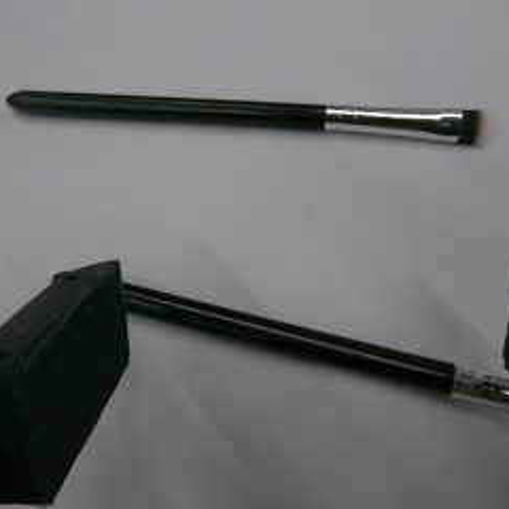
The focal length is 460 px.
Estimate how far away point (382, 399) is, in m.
0.109
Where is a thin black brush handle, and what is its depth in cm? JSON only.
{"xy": [283, 115], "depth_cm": 14.0}
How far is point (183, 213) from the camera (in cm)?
13.2
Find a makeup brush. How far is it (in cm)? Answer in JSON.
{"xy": [435, 124], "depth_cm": 13.8}
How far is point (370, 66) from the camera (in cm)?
15.4
